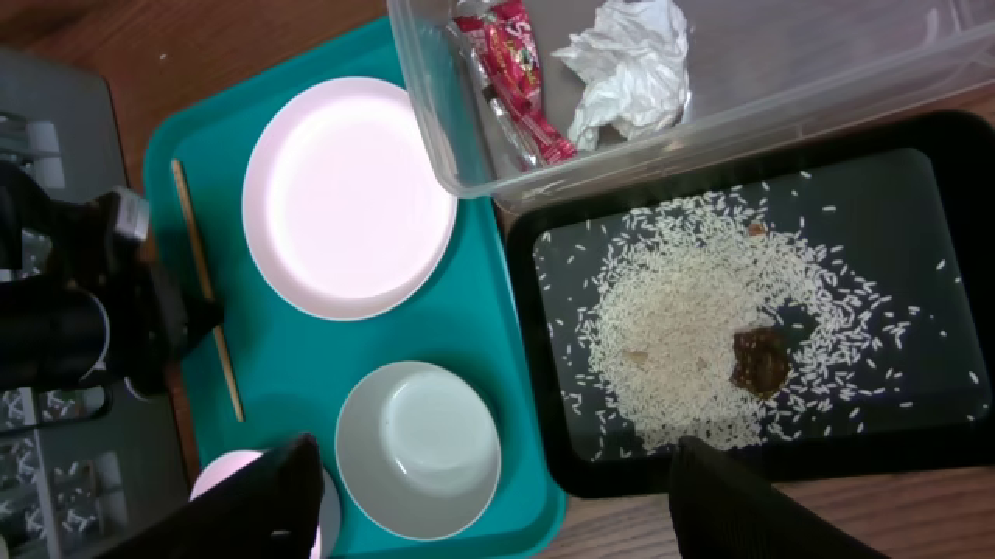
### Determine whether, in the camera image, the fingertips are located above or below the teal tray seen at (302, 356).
Below.

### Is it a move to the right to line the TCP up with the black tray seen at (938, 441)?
Yep.

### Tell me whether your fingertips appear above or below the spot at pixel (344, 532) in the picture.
Above.

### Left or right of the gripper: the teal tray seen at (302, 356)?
Left.

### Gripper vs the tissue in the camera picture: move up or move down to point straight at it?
Up.

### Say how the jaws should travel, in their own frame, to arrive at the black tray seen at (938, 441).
Right 25.7 cm, down 13.6 cm, forward 15.5 cm.

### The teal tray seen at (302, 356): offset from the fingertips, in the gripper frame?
Left 16.0 cm, down 16.2 cm, forward 27.9 cm.

